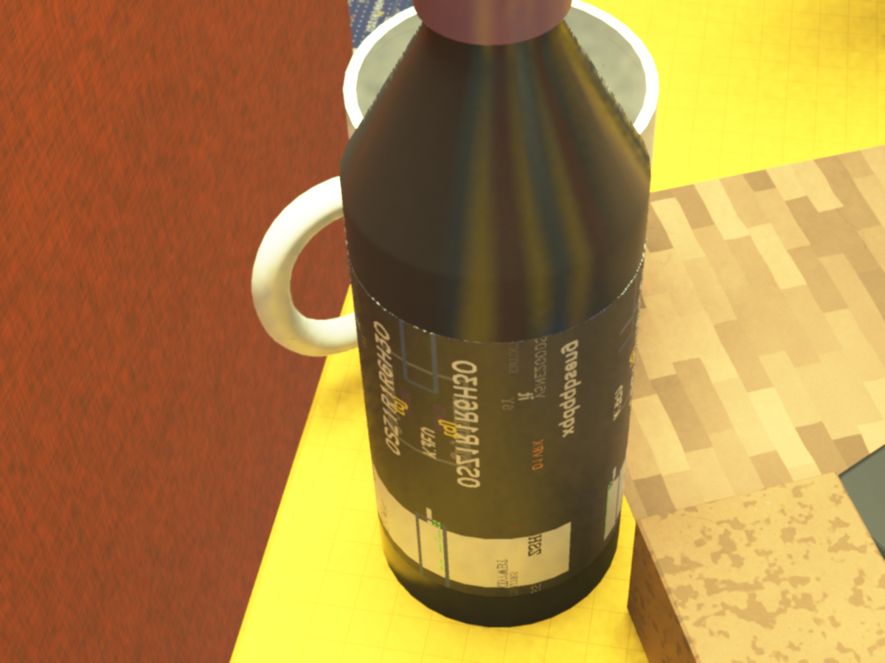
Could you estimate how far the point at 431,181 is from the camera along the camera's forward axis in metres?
0.291

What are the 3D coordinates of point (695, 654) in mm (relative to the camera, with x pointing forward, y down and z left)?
(337, 71, -56)

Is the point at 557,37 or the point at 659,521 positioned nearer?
the point at 557,37

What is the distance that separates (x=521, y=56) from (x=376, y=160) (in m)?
0.038

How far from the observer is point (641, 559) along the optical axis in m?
0.365

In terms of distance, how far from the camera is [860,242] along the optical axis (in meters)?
0.477

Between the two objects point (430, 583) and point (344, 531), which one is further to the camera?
point (344, 531)

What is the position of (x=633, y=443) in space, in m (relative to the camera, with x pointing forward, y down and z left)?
(0.427, 0.031, -0.054)

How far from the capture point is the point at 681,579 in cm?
35.0

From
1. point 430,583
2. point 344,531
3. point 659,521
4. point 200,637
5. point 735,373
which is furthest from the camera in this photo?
point 200,637

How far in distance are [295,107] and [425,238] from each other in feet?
3.459

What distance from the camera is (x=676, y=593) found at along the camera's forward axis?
347 mm

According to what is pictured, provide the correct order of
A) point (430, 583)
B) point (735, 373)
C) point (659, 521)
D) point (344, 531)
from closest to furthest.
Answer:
point (659, 521)
point (430, 583)
point (344, 531)
point (735, 373)

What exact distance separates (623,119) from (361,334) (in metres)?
0.075

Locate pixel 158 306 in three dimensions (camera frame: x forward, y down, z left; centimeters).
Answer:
(103.9, -1.7, 19.3)

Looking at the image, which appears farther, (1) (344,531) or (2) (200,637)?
(2) (200,637)

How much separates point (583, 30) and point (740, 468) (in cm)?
12.8

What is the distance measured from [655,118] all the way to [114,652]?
74.7 centimetres

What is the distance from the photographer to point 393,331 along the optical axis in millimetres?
318

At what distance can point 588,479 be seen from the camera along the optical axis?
1.164 ft

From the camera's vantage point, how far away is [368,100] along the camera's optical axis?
419mm

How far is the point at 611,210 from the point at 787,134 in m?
0.233

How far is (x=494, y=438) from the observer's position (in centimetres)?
33.1
